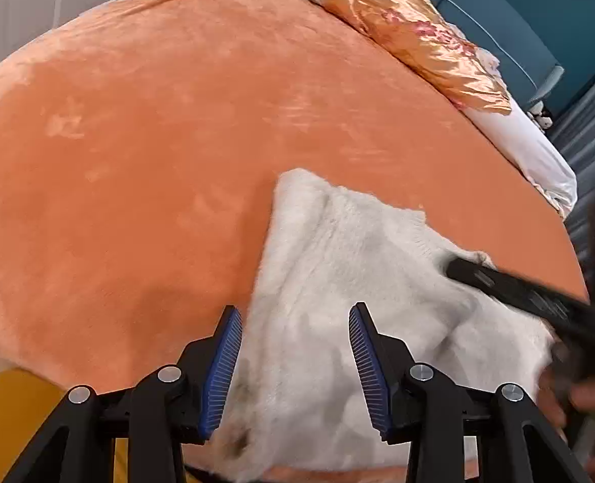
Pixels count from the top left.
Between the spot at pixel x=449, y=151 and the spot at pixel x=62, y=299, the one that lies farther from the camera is the spot at pixel x=449, y=151.
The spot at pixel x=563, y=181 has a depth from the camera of 100.6 cm.
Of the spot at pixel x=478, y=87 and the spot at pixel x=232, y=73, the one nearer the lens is the spot at pixel x=232, y=73.
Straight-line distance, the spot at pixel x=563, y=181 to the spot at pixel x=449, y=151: 97.0 cm.
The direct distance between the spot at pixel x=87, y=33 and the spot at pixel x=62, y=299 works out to 34.4 cm.
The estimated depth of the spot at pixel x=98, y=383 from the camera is 14.4 cm.
